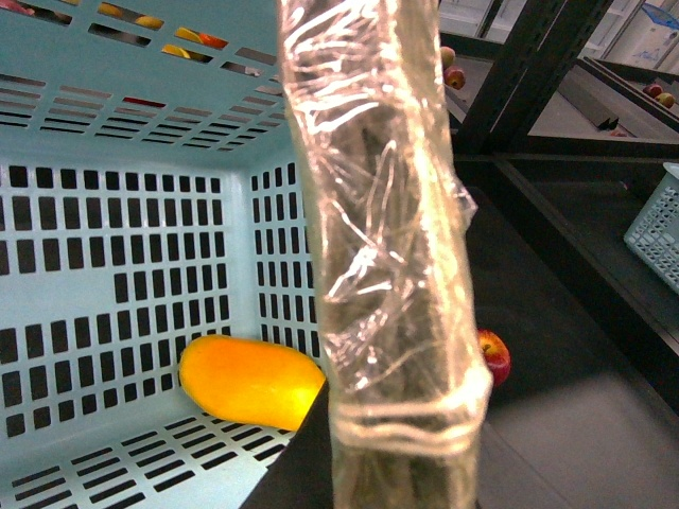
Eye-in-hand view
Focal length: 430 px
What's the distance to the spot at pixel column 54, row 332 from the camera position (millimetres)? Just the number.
277

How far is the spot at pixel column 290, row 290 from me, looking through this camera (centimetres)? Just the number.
32.9

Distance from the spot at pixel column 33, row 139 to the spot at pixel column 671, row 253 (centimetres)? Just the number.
108.7

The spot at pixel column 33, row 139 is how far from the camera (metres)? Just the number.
0.257

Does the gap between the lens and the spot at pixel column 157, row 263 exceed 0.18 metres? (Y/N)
Y

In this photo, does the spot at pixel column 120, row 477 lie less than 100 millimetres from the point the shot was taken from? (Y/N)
N

